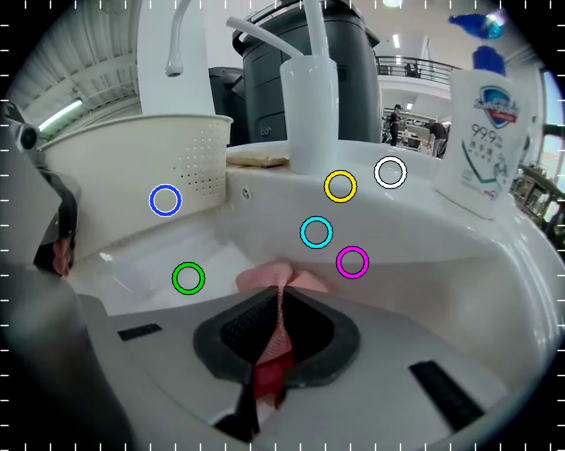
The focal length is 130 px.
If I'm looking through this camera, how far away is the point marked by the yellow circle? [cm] Roughly 10.7 cm.
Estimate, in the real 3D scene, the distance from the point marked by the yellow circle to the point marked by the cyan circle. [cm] Straight line: 5.3 cm.
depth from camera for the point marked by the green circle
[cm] Somewhere near 19.8 cm.
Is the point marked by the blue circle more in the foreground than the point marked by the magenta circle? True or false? False
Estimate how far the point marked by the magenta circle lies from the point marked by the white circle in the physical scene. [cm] About 11.0 cm.
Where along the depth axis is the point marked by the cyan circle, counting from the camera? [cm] That's 13.7 cm.
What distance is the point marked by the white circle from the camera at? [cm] The camera is 12.0 cm from the point marked by the white circle.
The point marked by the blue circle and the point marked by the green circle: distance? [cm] Approximately 14.3 cm.
